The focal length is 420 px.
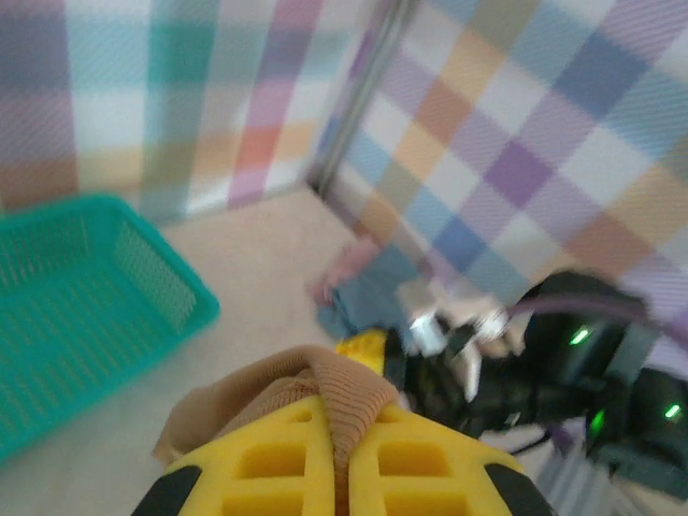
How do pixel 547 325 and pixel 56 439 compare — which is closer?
pixel 547 325

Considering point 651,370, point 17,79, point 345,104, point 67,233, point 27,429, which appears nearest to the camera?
point 651,370

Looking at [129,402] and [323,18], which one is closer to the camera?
[129,402]

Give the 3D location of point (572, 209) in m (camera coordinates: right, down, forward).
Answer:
(0.369, -0.079, 0.658)

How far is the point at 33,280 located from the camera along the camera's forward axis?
57.4 cm

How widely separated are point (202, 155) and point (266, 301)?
26.4 cm

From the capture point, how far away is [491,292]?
79.9 cm

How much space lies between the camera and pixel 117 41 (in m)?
0.476

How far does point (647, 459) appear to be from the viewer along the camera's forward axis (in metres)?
0.277

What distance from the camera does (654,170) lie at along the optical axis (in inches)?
22.58

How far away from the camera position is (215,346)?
2.040 feet

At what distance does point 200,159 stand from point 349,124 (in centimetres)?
32.9

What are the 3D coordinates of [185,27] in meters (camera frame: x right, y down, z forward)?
(-0.188, -0.287, 0.517)

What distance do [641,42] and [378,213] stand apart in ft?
1.717

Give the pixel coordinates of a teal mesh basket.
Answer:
(75, 312)

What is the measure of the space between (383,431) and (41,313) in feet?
2.059

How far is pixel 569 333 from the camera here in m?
0.276

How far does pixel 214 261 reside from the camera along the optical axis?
0.726 m
